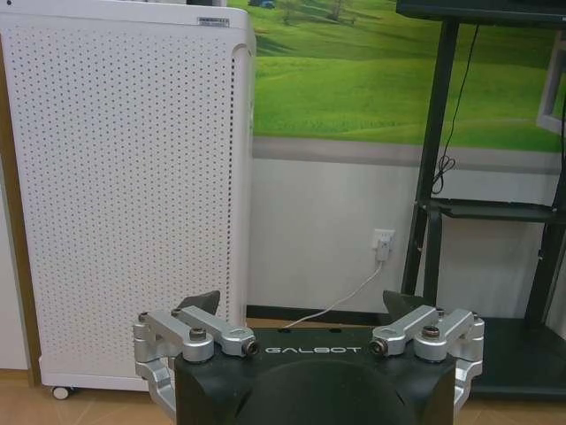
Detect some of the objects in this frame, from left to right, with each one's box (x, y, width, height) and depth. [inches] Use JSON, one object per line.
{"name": "white perforated air purifier", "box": [0, 0, 255, 390], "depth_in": 32.1}
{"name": "green landscape picture", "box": [229, 0, 330, 151], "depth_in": 49.8}
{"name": "white power plug", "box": [371, 229, 23, 32], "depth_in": 55.4}
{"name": "black metal stand", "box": [402, 19, 164, 380], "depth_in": 47.3}
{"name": "black cable", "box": [432, 25, 47, 170], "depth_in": 52.1}

